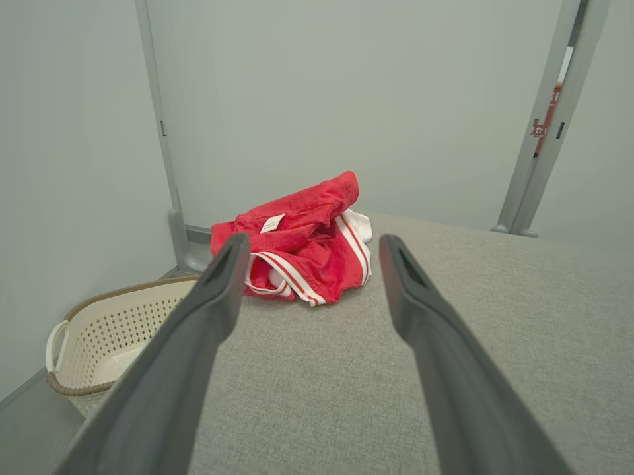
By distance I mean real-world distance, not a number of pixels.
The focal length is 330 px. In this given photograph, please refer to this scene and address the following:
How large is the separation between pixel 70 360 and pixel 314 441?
1.872ft

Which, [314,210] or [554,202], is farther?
[554,202]

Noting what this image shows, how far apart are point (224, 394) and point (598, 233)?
914 millimetres

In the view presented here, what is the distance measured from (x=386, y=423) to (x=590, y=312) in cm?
25.9

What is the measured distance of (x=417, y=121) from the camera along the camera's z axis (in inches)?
30.00

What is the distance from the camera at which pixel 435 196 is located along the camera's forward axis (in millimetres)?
833

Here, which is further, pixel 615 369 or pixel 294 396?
pixel 615 369

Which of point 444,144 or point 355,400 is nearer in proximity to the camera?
point 355,400

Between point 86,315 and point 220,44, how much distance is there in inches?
27.65

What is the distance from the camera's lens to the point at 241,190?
96.8 cm

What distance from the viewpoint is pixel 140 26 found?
0.605 meters

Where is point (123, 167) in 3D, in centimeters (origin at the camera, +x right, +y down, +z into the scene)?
(-40.1, -14.6, 64.5)

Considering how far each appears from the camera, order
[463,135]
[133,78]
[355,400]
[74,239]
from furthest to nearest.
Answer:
1. [463,135]
2. [133,78]
3. [74,239]
4. [355,400]

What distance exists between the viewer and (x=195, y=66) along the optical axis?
32.46 inches

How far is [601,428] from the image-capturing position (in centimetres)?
23.7

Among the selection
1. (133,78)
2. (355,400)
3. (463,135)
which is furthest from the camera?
(463,135)

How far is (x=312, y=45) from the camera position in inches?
29.01

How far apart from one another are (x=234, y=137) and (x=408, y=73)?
0.480m

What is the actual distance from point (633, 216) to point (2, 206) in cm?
122.8

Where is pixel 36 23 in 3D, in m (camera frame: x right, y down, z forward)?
(-0.418, -0.321, 0.432)

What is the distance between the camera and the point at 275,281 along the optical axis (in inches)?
13.46

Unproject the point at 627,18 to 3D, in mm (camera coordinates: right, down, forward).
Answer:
(588, -414, 583)

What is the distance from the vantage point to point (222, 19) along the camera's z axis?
75.5cm
